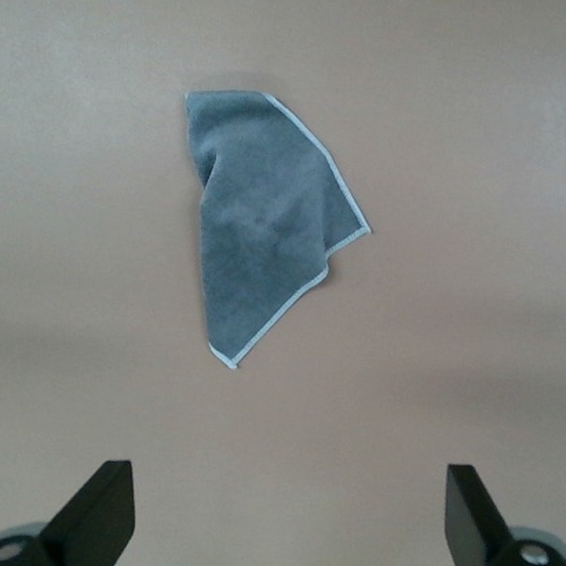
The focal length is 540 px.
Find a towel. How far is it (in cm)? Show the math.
Position in the image: (278, 207)
Opposite edges: (201, 231), (362, 216)
Span in the image = √((362 - 201)² + (231 - 216)²) = 162 px
Real span ≈ 16.7 cm
Depth = focal length · real span / span in the image = 540 · 16.7 / 162 = 55.7 cm
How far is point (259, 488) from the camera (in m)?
0.617
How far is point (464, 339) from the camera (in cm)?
57.8
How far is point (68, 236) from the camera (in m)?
0.559
